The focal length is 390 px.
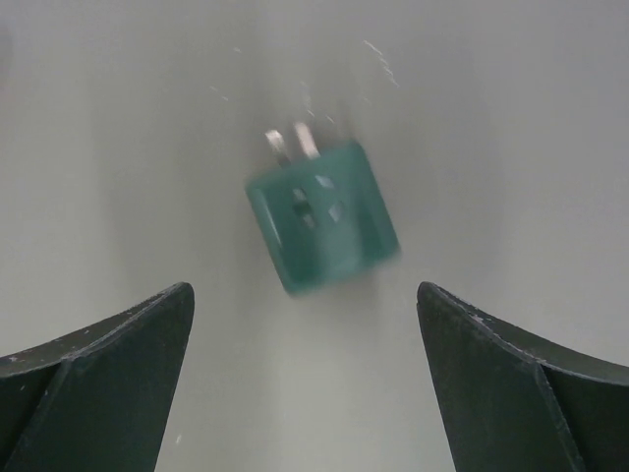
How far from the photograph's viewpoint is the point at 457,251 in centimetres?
22.7

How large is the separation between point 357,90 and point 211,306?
0.15m

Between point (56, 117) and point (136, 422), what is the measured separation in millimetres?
199

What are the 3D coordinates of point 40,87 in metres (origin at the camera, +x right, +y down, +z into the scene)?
(-0.159, -0.088, 0.221)

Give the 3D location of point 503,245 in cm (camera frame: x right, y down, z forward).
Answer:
(11.2, 0.4, 22.7)

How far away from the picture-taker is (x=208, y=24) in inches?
8.66

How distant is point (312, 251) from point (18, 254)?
0.18 meters

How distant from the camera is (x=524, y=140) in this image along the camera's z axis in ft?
0.74

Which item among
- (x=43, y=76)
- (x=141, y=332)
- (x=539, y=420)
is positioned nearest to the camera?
(x=539, y=420)

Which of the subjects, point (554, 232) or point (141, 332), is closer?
point (141, 332)

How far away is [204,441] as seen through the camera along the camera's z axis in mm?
230

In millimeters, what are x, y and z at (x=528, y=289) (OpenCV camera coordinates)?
(128, 30, 228)

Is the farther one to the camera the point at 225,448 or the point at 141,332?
the point at 225,448

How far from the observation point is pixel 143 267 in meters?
0.23

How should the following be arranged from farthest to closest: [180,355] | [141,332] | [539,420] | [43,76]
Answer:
[43,76], [180,355], [141,332], [539,420]

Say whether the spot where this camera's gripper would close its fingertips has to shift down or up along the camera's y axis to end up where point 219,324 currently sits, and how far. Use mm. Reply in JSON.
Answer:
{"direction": "down", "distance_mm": 30}

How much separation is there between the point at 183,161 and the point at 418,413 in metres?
0.20

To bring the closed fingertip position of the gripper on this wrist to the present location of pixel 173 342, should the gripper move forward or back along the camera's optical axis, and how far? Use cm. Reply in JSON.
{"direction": "back", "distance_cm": 2.2}

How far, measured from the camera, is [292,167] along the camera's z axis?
17.3 cm

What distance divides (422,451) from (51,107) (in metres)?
0.30

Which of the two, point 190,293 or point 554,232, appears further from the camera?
point 554,232

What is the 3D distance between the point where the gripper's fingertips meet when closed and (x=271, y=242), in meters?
0.04

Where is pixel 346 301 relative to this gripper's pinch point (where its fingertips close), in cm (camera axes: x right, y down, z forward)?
(2.3, 1.6, 7.9)

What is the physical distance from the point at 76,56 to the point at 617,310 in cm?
35.3

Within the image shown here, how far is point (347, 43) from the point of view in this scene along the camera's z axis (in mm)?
221

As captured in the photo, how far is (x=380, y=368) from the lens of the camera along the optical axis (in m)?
0.23

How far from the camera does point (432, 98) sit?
0.732 ft
